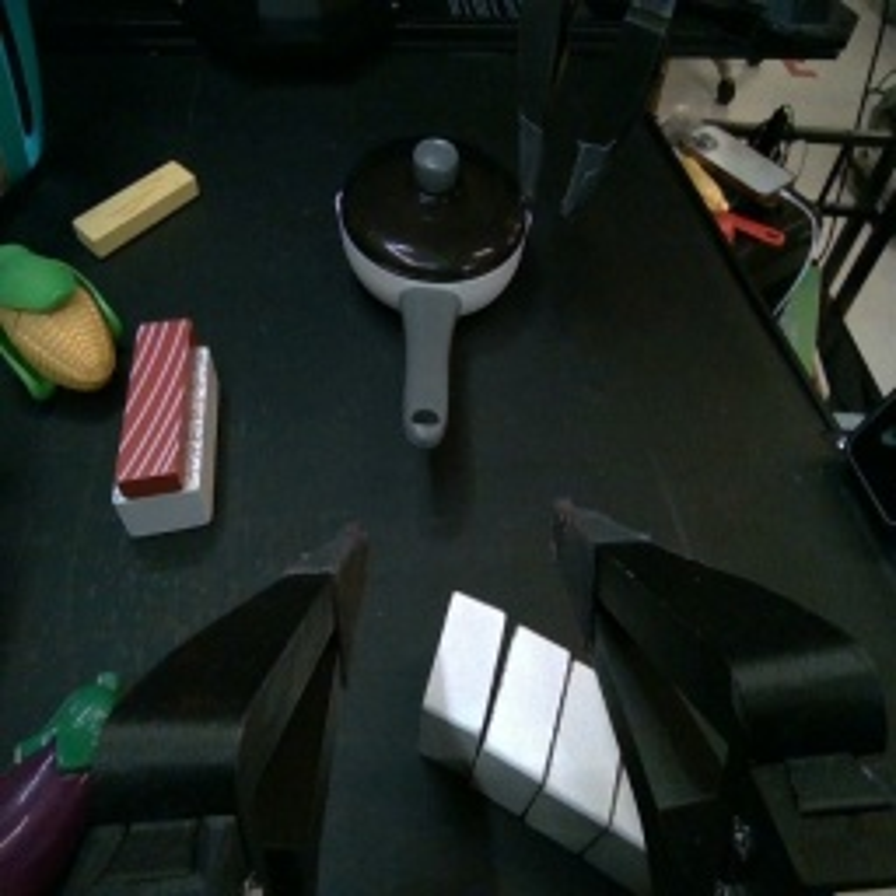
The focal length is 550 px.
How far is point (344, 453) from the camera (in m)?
0.27
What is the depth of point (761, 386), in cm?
31.9
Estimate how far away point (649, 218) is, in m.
0.39
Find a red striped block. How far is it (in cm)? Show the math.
Location: (155, 411)
Opposite edges: (128, 405), (187, 410)
Apparent size = sqrt((187 - 128)**2 + (410 - 405)**2) = 59 px
Physical size ~ 2.6 cm
Distance = focal length * physical size / apparent size = 550 * 2.6 / 59 = 24.2 cm
